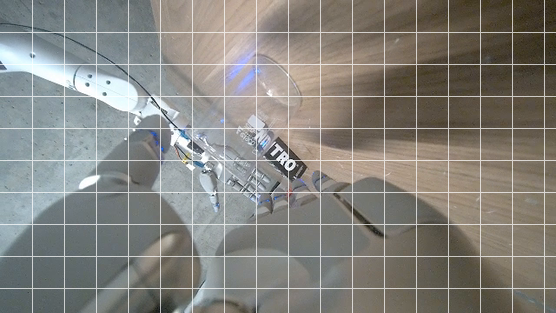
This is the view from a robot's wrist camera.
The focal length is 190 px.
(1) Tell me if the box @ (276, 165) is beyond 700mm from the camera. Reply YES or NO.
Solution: NO
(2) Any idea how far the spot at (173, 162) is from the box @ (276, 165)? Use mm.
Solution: ~731mm
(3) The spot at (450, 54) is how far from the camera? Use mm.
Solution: ~82mm
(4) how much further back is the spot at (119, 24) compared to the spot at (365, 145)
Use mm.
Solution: ~569mm
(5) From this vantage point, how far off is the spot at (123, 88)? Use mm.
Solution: ~414mm
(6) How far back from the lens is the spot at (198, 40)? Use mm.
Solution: ~255mm
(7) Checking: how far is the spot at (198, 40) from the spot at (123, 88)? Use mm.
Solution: ~272mm
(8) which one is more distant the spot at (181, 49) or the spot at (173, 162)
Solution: The spot at (173, 162)
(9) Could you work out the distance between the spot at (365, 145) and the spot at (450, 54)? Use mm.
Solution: ~107mm
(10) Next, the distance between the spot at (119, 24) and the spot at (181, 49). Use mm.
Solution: ~677mm
